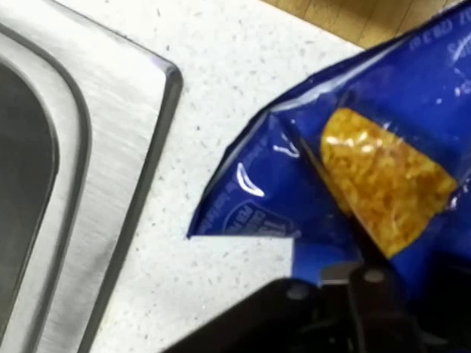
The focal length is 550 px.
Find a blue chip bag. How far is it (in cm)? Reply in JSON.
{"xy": [395, 115], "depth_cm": 13.4}
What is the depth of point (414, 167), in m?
0.133
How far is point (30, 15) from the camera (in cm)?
26.1
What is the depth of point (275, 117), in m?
0.143
